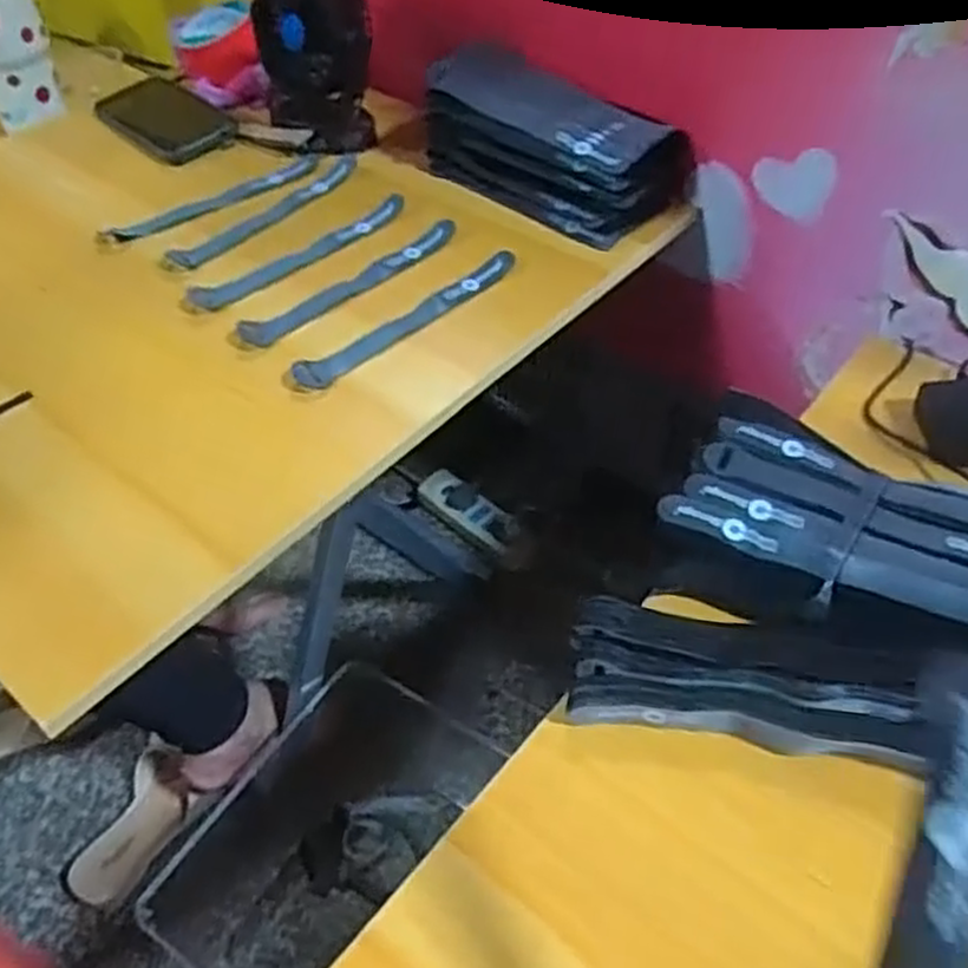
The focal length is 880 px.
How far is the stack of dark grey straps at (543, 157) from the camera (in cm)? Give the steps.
Endpoints: (425, 76), (683, 197)
Physical size ≈ 24.6 cm
Size in the image = √((683 - 425)² + (197 - 76)²) = 285 px
Distance = focal length · physical size / size in the image = 880 · 24.6 / 285 = 76.0 cm
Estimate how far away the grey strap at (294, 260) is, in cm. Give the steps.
Endpoints: (186, 308), (402, 207)
Physical size ≈ 19.3 cm
Size in the image = √((402 - 186)² + (308 - 207)²) = 238 px
Distance = focal length · physical size / size in the image = 880 · 19.3 / 238 = 71.4 cm
